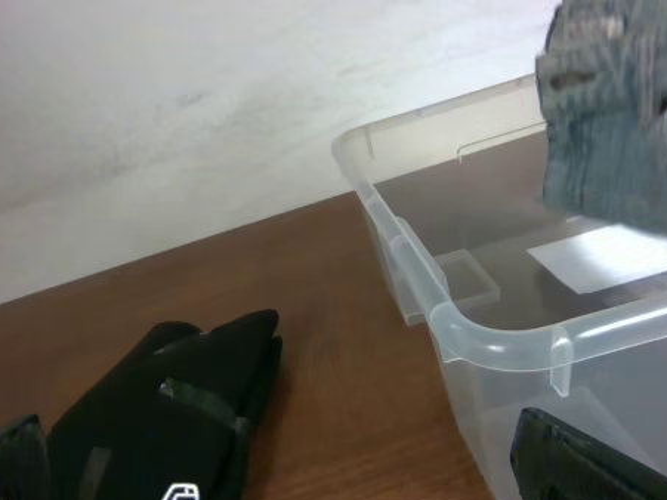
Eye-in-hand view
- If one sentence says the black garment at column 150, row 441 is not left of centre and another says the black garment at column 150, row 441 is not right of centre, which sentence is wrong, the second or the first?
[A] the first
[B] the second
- A
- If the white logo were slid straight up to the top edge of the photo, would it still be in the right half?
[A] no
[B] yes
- A
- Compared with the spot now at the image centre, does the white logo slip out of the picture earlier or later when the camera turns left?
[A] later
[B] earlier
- A
